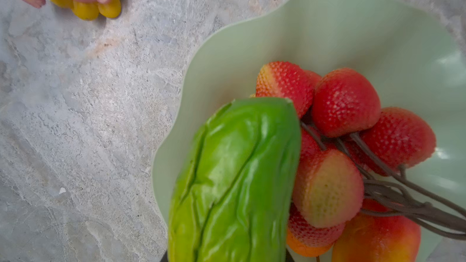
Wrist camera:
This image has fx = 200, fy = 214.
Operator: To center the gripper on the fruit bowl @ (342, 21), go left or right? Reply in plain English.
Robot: To center on the fruit bowl @ (342, 21), the arm must translate right.
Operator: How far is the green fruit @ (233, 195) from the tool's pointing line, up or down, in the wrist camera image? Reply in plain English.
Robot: The up/down move of the end effector in its own frame that lines it up with the green fruit @ (233, 195) is 4.8 cm up.
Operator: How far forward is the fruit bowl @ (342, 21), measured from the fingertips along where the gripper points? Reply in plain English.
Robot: The remaining forward travel before the fingers are even with the fruit bowl @ (342, 21) is 8.4 cm.
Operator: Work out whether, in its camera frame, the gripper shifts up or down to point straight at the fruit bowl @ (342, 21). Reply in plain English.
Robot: In the camera picture, the vertical way to aim at the fruit bowl @ (342, 21) is up.
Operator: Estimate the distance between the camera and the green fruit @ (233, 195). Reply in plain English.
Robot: The camera is separated from the green fruit @ (233, 195) by 5.7 cm.
